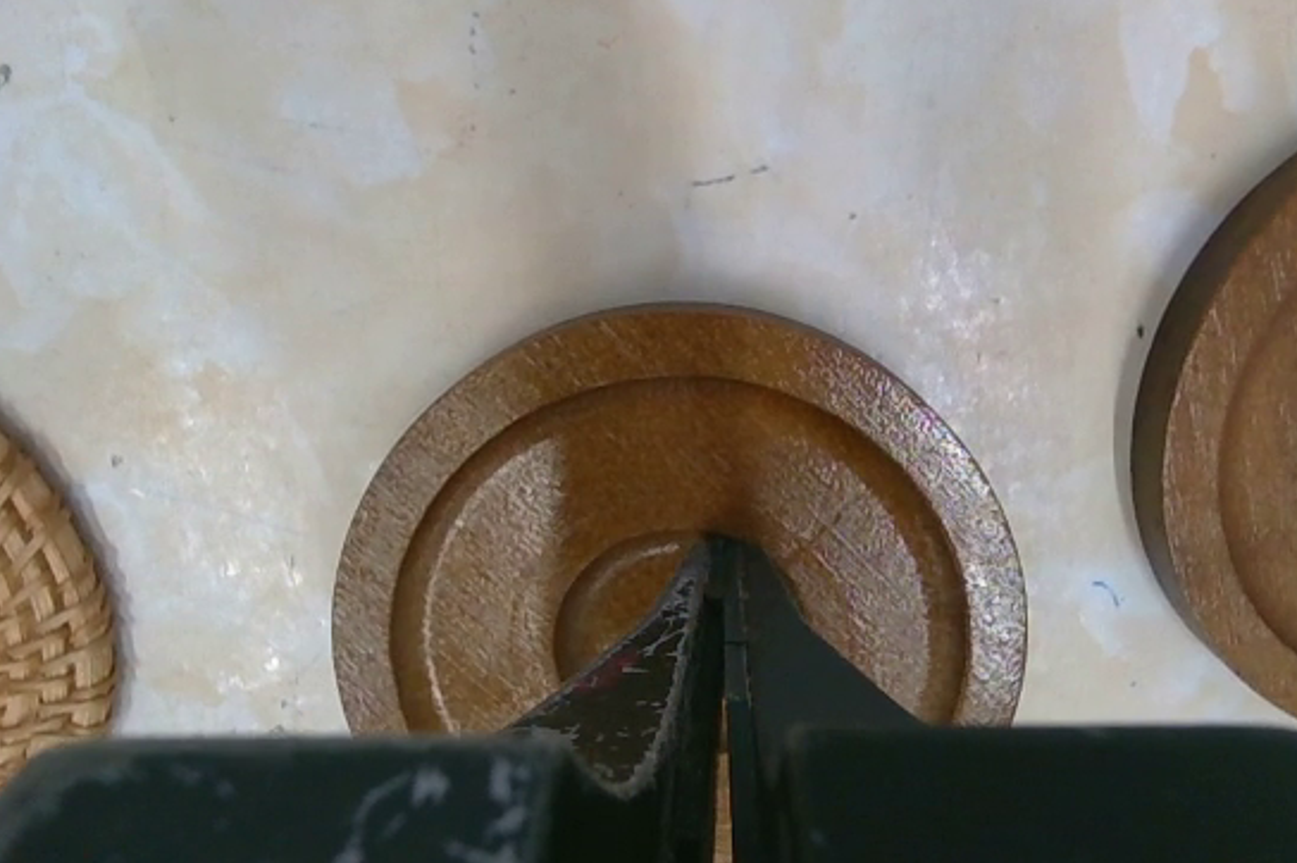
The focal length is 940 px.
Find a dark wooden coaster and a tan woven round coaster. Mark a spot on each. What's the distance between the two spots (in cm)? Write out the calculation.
Dark wooden coaster: pixel (537, 508), depth ≈ 14.6 cm
Tan woven round coaster: pixel (48, 609), depth ≈ 14.7 cm
Difference in the image plane ≈ 8.0 cm
Depth difference = 14.7 - 14.6 = 0.1 cm
Straight-line distance = √(difference in the image plane² + depth difference²) = √(8.0² + 0.1²) = 8.0 cm
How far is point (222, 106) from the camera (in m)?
0.13
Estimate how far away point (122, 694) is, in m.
0.16
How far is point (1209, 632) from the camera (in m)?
0.15
